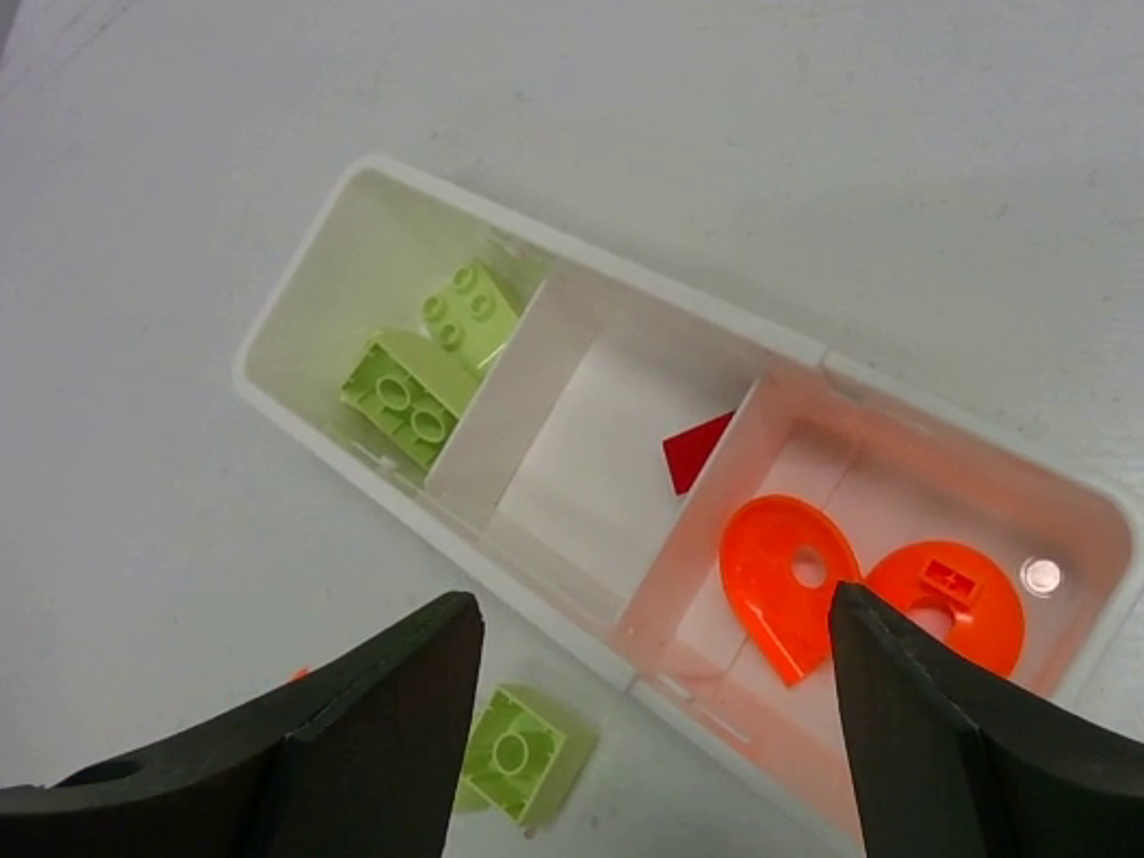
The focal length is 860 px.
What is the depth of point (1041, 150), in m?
0.265
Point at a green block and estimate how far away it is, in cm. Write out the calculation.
Location: (404, 386)
Edge pixels: (364, 354), (451, 425)
Apparent span = √((451 - 364)² + (425 - 354)²) = 112 px
True span ≈ 4.0 cm
Depth = focal length × true span / apparent span = 860 × 4.0 / 112 = 30.7 cm
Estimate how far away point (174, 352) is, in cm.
42.3
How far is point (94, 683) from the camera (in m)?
0.388
